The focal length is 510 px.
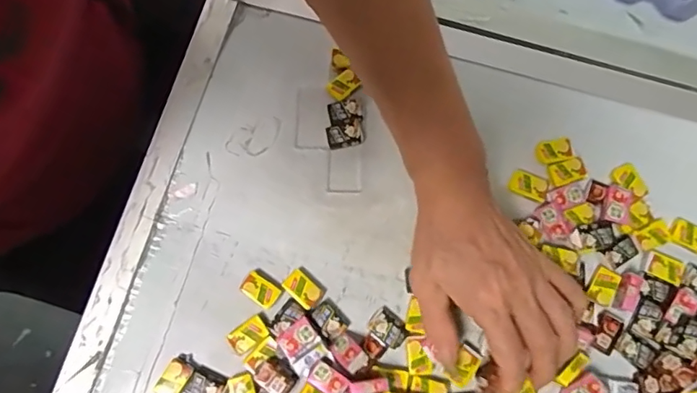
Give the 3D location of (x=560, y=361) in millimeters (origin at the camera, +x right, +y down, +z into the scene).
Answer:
(142, 110, 342)

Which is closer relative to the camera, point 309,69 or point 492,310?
point 492,310

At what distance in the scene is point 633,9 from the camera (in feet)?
1.372

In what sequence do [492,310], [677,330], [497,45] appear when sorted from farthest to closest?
[497,45]
[677,330]
[492,310]

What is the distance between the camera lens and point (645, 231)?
1.216ft

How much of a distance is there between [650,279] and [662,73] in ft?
0.552

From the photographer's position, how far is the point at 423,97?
296 millimetres

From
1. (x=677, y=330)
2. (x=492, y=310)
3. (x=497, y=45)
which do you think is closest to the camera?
(x=492, y=310)

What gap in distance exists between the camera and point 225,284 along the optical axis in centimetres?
36.7

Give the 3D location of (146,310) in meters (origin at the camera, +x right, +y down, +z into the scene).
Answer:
(-0.143, 0.080, 0.362)

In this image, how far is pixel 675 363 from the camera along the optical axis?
346 millimetres

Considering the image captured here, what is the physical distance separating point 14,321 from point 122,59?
84.0 centimetres

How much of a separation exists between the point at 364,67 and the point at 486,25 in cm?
16.6

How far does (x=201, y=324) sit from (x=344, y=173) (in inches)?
5.88

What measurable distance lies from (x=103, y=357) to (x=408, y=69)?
0.281 meters

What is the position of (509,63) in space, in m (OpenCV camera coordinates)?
(0.129, -0.107, 0.410)

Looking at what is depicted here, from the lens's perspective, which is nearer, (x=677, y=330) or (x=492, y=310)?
(x=492, y=310)

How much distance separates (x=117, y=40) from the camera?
0.434m

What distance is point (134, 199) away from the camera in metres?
0.378

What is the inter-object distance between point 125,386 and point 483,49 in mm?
365

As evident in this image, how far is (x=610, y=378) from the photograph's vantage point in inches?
13.77

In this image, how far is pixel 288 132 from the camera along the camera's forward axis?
1.287 feet
